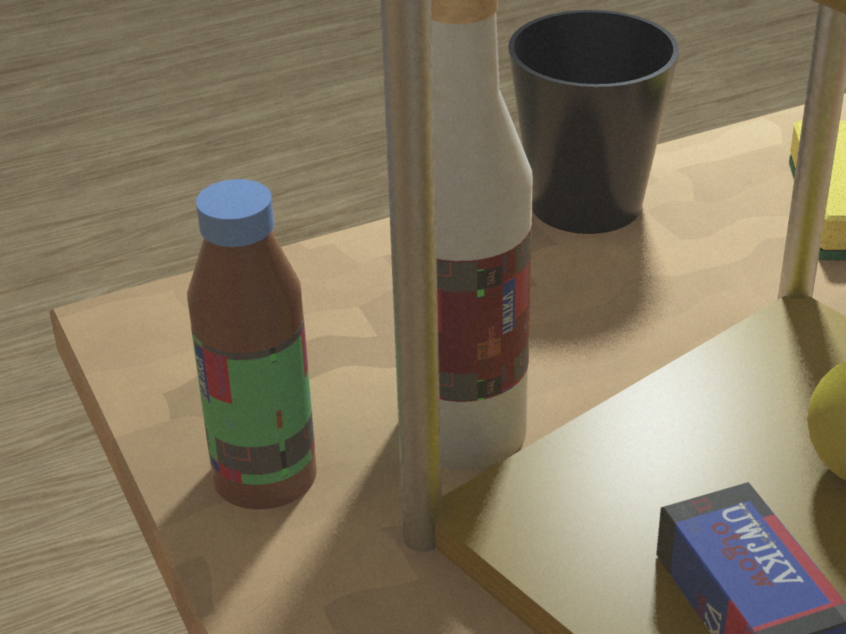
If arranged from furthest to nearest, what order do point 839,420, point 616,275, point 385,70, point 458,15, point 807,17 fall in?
point 807,17 → point 616,275 → point 839,420 → point 458,15 → point 385,70

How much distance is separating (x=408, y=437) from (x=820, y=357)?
22.6 centimetres

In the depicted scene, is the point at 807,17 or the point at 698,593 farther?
the point at 807,17

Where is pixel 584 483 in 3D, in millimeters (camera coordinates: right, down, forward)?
(70, 72, 668)

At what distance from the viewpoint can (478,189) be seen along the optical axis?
0.619 m

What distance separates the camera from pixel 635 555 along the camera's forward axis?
0.633 meters

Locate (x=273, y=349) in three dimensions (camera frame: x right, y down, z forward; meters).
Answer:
(-0.061, 0.013, 0.636)

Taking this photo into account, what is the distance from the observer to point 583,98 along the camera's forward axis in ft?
2.604

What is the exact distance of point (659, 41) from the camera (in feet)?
2.759

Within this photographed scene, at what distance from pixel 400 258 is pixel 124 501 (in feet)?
3.547

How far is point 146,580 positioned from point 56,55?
1171 millimetres

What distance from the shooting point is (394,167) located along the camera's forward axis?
551mm

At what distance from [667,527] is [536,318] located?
204 mm

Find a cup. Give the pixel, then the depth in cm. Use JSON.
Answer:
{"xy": [591, 123], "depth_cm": 80.4}

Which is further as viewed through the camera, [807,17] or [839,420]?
[807,17]

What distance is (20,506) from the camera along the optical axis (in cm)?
158.8

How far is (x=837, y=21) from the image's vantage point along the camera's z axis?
0.684 m

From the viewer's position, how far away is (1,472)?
1.631 metres
